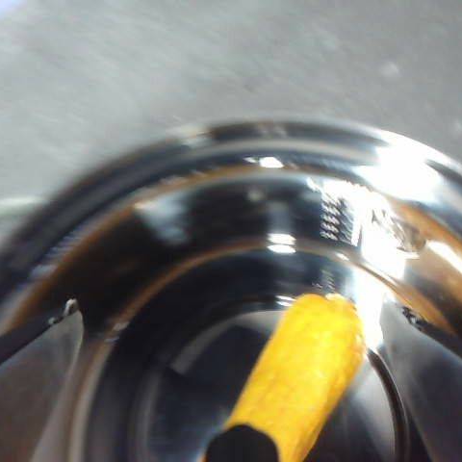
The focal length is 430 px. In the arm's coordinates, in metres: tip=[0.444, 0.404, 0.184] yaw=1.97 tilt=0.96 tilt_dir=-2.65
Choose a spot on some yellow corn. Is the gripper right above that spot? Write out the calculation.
Yellow corn: at (304, 376)
Spot straight below the gripper: (254, 373)
Offset right in the image ≈ 0.021 m
Offset up in the image ≈ -0.004 m
Image right, in the arm's axes = (cos(yaw), sin(yaw)) = (cos(1.97), sin(1.97)) = (-0.389, 0.921)
Image up, in the arm's axes = (-sin(yaw), cos(yaw)) = (-0.921, -0.389)
Move = offset right × image right + offset up × image up = 0.021 × (-0.389, 0.921) + (-0.004) × (-0.921, -0.389) = (-0.004, 0.021) m
New position = tip + move = (0.444, 0.404) + (-0.004, 0.021) = (0.440, 0.425) m
Length of the move = √((-0.004)² + 0.021²) = 0.021 m
Lined up (within 0.02 m)? 0.021 ≥ 0.02, so no
